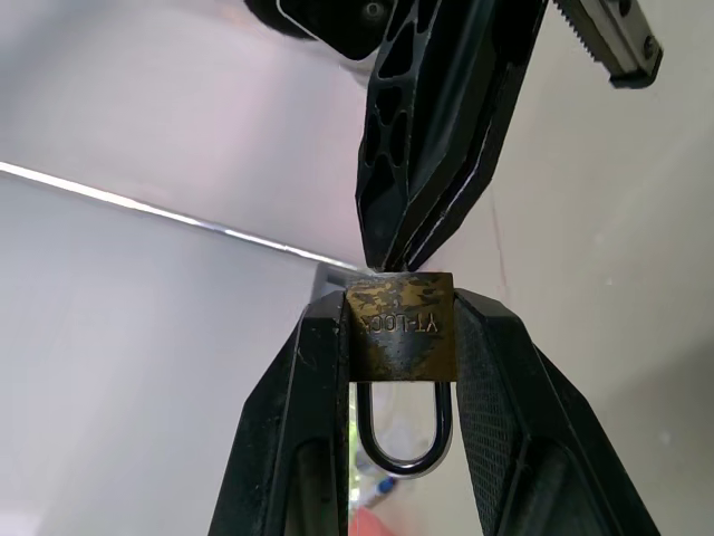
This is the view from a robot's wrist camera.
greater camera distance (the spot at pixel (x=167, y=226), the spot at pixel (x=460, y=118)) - The spot at pixel (x=167, y=226)
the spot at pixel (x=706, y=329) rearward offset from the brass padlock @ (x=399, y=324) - 9.5 centimeters
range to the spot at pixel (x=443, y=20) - 8.6 centimeters
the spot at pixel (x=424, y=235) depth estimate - 10.1 centimeters
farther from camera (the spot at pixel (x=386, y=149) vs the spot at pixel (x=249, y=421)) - The spot at pixel (x=386, y=149)
